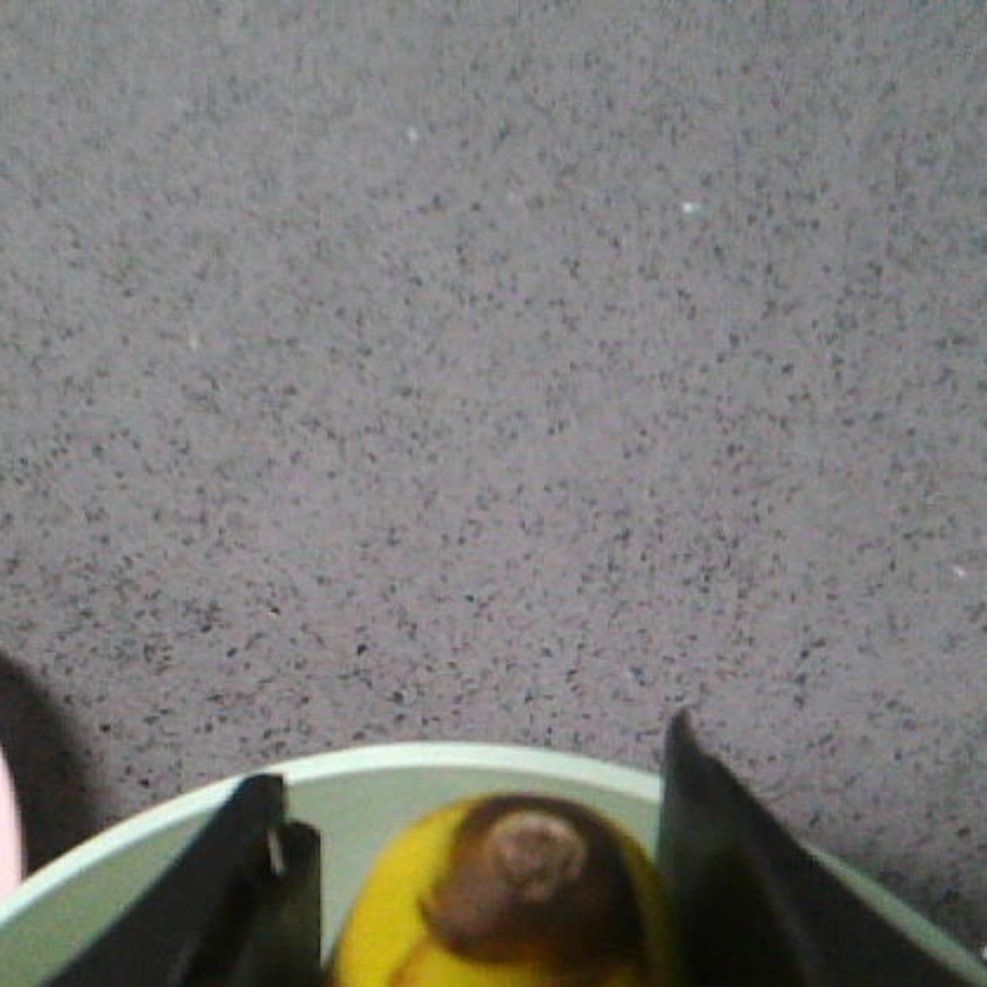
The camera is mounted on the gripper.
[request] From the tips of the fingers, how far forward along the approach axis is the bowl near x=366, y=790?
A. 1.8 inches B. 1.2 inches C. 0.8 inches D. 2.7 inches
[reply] A
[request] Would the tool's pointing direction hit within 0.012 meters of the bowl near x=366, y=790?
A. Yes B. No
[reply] B
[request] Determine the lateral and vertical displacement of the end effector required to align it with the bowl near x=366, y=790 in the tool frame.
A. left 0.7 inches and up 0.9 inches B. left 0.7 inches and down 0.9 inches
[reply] B
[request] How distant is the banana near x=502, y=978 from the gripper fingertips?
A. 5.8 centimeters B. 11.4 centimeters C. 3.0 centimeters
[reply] C
